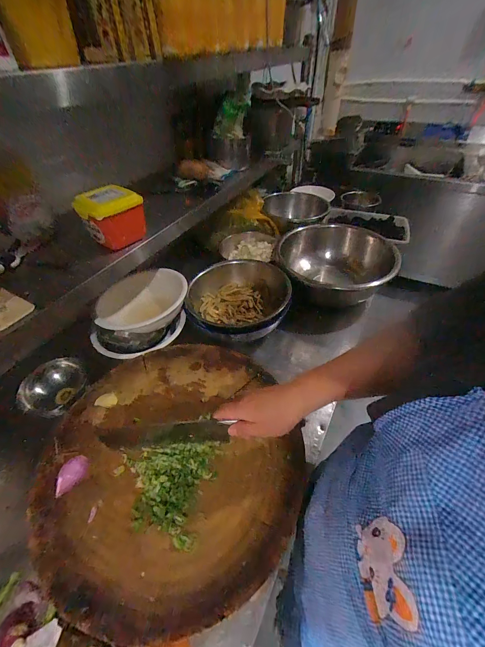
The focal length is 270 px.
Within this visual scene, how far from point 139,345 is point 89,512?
0.343 m

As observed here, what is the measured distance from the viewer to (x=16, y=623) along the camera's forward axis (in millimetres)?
396

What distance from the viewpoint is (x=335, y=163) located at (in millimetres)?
1245

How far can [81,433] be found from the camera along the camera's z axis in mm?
510

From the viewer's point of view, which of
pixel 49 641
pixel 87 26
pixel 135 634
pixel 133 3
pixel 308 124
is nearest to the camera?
pixel 135 634

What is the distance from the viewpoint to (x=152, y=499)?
1.394 ft

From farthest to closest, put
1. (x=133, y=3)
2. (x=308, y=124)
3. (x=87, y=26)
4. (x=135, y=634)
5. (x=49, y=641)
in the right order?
(x=308, y=124)
(x=87, y=26)
(x=133, y=3)
(x=49, y=641)
(x=135, y=634)

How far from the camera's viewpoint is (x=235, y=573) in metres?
0.376

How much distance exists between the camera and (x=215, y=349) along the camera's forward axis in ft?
2.090

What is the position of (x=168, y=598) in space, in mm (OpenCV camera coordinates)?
(-97, 361, 356)

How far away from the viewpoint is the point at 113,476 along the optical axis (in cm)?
46.0

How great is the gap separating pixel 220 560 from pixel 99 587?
0.167 m

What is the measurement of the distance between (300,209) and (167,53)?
740 millimetres

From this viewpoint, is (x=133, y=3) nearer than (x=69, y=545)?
No

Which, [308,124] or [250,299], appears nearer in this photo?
[250,299]

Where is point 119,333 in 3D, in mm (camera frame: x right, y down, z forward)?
(-286, 24, 634)

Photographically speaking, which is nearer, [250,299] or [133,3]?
[133,3]

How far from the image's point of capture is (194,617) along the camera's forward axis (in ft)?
1.130

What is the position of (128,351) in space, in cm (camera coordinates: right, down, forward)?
(-28.0, 6.8, 66.6)

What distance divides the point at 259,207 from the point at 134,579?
1057mm

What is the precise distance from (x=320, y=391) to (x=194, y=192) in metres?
0.753

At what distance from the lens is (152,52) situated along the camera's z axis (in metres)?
0.511

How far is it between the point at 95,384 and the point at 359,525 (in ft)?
1.741
